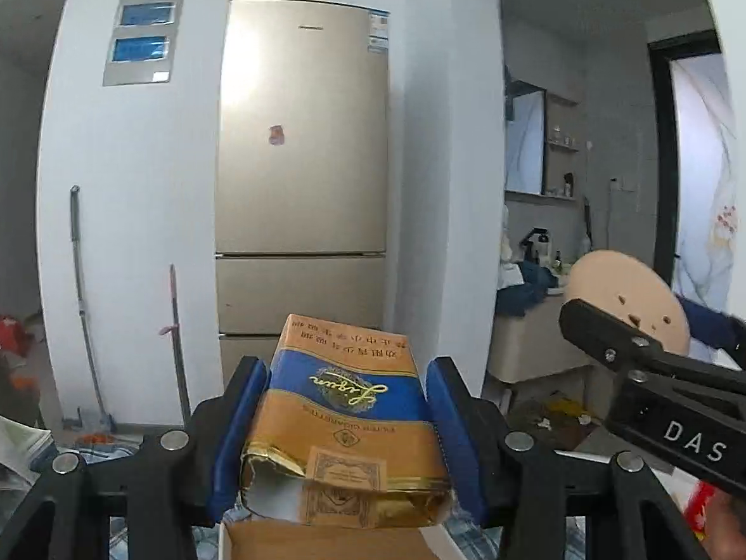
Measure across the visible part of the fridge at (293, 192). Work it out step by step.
True size ~ 51.3 cm
Edge pixels: (216, 191), (387, 195)
Size in the image = sqrt((387 - 216)**2 + (195 - 191)**2) = 171 px
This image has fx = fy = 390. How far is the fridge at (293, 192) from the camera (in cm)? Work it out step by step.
Distance = focal length * true size / size in the image = 390 * 51.3 / 171 = 117.0 cm
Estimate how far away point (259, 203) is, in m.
1.105
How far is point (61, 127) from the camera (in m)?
1.312
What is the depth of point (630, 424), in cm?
8.9
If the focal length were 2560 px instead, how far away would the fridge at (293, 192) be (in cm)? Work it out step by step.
Distance = focal length * true size / size in the image = 2560 * 51.3 / 171 = 768.0 cm
